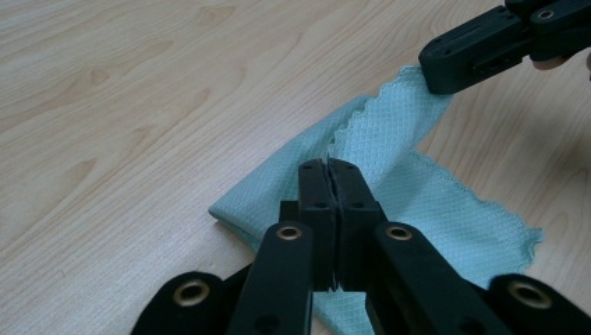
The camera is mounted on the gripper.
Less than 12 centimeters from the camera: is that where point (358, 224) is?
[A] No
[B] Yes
B
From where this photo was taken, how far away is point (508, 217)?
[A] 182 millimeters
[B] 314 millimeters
A
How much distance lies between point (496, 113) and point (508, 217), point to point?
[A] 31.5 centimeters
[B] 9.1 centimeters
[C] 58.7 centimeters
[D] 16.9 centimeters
B
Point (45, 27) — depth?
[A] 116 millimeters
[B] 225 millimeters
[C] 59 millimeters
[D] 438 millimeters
B
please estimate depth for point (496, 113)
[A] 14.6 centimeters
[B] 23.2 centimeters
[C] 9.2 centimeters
B
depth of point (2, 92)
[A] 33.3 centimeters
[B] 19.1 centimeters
B
